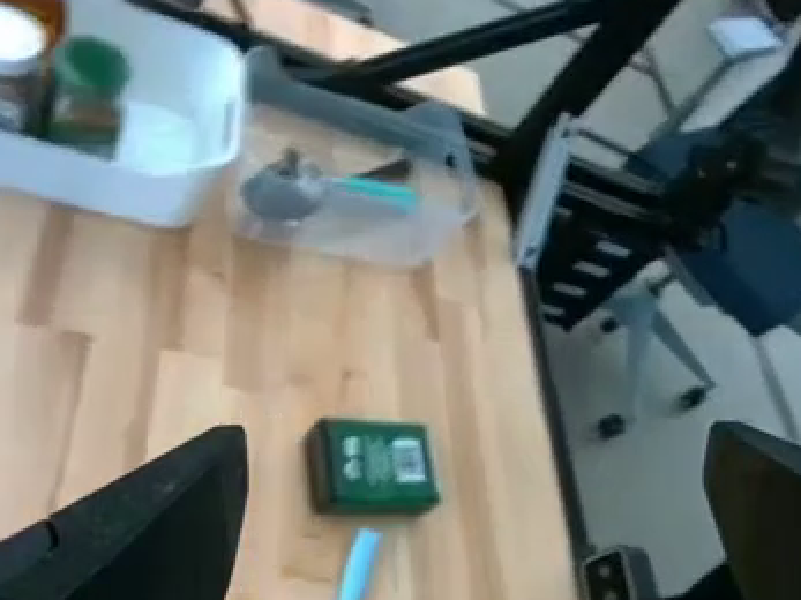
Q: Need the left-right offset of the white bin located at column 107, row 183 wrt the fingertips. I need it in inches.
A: left 8.3 in
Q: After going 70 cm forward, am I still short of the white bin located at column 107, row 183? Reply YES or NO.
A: NO
